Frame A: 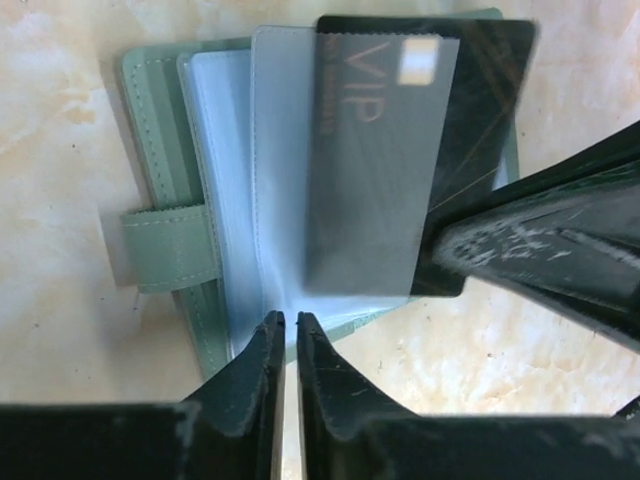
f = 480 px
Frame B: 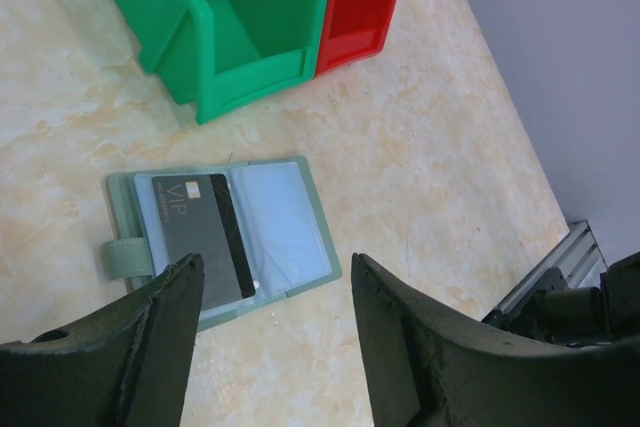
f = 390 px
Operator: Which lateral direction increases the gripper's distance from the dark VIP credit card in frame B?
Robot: right
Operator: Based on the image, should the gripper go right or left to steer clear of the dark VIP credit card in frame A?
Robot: left
